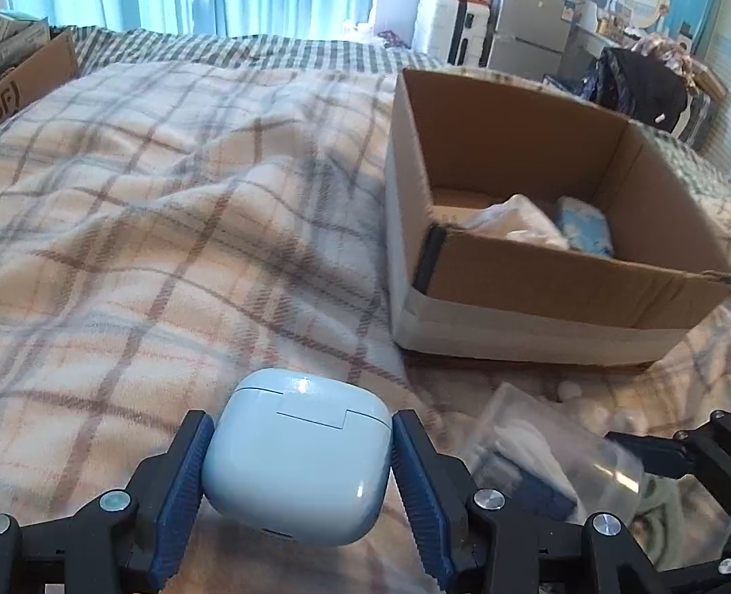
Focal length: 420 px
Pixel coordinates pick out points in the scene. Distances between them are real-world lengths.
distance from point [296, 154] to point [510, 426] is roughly 22.6cm
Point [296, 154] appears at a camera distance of 28.6cm.
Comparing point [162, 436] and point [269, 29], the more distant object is point [269, 29].
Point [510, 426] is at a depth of 17.0cm.
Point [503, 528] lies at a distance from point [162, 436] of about 11.1cm.
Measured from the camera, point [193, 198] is 21.4cm away.
